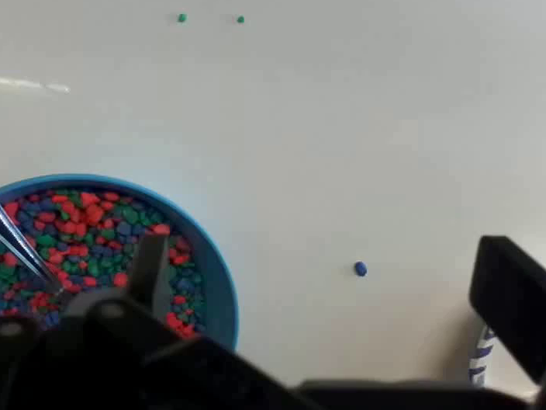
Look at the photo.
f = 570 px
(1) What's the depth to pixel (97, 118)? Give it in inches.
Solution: 12.5
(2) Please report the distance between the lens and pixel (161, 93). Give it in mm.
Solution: 325
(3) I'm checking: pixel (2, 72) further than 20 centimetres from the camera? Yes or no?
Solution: Yes
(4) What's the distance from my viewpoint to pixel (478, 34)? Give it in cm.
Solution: 37.1
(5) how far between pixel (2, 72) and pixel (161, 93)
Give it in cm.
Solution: 8.8
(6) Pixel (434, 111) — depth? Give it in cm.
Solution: 37.6
